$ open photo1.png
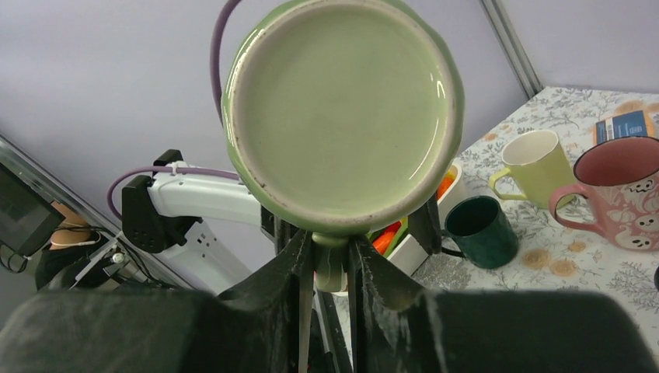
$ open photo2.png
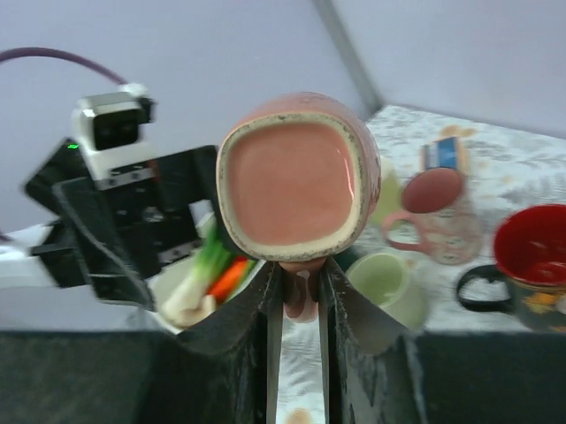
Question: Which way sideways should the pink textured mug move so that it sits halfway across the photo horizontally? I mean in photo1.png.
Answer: left

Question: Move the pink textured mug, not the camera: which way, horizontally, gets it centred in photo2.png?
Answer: left

